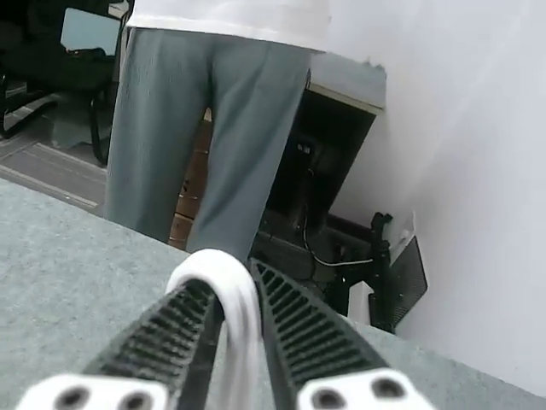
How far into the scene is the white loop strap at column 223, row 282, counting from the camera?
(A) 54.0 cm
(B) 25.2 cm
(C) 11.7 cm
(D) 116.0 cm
(C)
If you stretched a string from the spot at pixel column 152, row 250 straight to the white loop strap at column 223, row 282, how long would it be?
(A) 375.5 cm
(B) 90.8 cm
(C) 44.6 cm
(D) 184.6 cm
(C)
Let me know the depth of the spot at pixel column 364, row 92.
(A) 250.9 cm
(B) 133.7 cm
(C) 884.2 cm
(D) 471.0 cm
(B)
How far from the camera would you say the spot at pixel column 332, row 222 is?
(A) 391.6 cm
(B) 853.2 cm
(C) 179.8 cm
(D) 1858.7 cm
(C)
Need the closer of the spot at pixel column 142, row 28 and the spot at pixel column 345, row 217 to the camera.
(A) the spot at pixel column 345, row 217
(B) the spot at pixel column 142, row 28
(B)
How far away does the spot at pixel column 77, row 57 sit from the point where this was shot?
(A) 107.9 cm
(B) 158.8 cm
(B)
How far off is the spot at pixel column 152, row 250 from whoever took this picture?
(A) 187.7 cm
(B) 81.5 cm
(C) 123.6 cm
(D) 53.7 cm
(D)
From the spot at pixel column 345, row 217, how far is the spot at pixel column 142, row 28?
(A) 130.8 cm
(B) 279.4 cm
(A)
